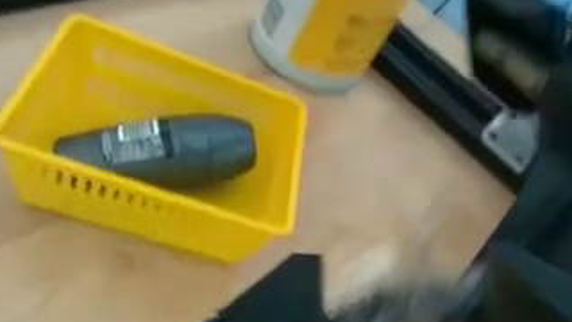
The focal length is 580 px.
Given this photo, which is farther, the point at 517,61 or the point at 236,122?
the point at 236,122

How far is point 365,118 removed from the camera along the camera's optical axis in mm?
498

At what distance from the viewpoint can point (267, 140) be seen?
38.4cm

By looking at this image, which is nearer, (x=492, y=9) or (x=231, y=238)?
(x=492, y=9)

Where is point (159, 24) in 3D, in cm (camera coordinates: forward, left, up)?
(47.5, 9.9, 10.9)

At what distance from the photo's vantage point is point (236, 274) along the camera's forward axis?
1.141 feet

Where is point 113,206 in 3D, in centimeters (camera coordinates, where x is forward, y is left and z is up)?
(31.5, 8.9, -2.4)

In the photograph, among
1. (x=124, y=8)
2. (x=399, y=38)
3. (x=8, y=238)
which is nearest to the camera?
(x=8, y=238)

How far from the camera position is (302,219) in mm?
396

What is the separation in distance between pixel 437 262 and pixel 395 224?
41 mm

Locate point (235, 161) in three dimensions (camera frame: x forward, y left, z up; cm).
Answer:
(35.2, 2.9, 0.0)

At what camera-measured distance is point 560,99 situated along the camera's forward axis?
0.16m

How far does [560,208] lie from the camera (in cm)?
15.6

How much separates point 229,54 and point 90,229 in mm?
205

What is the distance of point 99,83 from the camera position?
0.38 m

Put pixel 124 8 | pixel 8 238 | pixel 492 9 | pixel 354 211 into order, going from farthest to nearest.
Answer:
1. pixel 124 8
2. pixel 354 211
3. pixel 8 238
4. pixel 492 9

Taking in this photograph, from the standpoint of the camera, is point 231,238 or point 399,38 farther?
point 399,38

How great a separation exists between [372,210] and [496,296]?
13.06 inches

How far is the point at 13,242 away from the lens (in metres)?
0.31

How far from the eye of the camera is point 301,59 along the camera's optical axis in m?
0.47

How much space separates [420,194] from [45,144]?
0.896 feet
